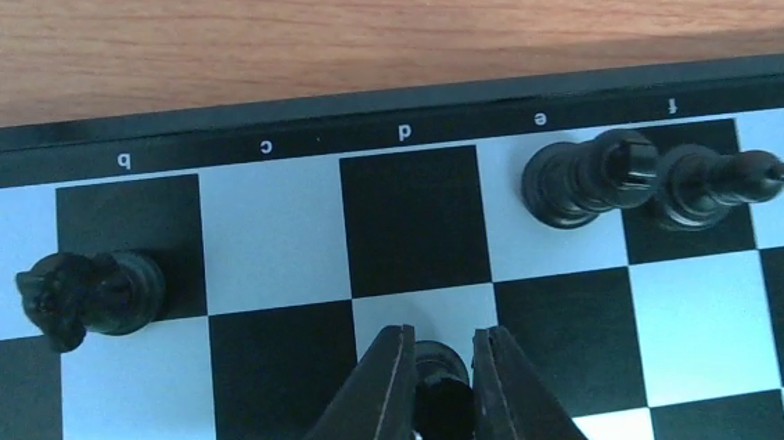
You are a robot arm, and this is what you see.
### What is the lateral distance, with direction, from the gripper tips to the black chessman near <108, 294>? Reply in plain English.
Around 65 mm to the left.

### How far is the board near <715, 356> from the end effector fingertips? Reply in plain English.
68 mm in a straight line.

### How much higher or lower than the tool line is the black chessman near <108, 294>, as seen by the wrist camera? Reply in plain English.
The black chessman near <108, 294> is 6 mm up.

